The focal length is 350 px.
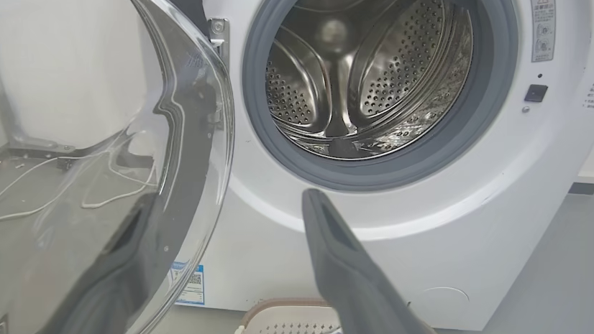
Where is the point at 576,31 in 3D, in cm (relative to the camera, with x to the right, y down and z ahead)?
(32.8, -16.0, 45.1)

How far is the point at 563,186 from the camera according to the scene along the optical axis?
541 mm

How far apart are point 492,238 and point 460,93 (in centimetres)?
23.7

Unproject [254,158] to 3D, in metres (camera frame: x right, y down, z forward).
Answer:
(-0.065, -0.012, 0.525)

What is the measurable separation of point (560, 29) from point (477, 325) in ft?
1.720

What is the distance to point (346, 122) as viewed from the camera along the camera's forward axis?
0.929 m

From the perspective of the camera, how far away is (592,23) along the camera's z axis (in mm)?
434

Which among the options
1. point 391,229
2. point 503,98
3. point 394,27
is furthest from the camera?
point 394,27

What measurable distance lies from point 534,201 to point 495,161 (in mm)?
87

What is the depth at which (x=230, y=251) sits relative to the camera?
590mm

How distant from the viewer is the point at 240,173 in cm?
53.5

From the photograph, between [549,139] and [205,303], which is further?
[205,303]

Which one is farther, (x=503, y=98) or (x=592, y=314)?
(x=592, y=314)

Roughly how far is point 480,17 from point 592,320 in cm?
74.2

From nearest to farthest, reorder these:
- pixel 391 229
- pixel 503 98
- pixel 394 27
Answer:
pixel 503 98, pixel 391 229, pixel 394 27

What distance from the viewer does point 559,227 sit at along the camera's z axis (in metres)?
1.095

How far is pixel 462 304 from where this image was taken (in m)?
0.664

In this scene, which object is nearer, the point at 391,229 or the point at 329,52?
the point at 391,229

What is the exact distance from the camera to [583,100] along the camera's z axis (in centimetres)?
47.6

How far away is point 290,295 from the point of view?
0.644 meters

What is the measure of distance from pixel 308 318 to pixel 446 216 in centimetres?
27.1

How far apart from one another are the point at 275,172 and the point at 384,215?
18.9 cm

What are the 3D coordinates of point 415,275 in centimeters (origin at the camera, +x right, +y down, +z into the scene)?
(19.9, 18.6, 62.4)
